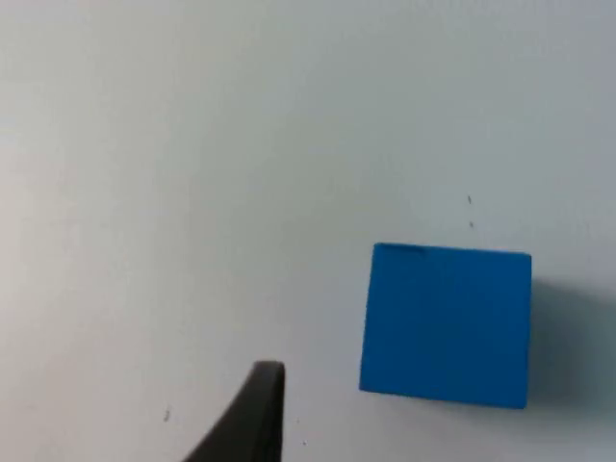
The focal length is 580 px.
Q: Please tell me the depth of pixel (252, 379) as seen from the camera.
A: 0.105 meters.
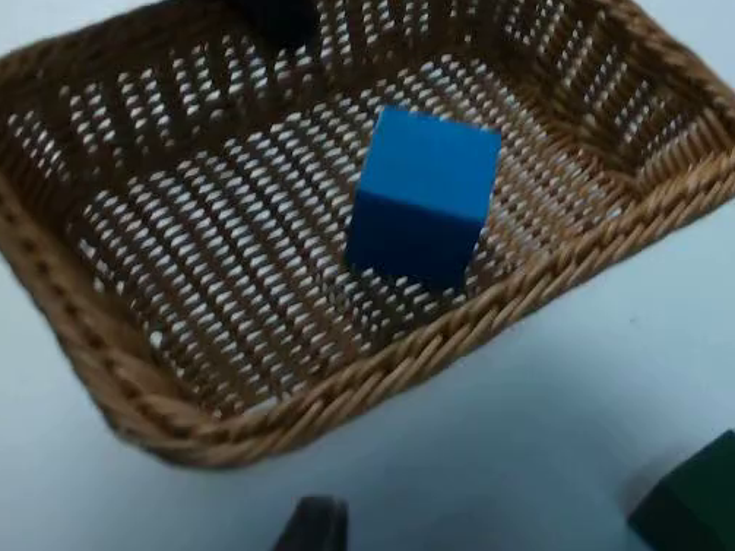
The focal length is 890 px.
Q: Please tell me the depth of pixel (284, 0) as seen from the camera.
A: 0.393 meters.
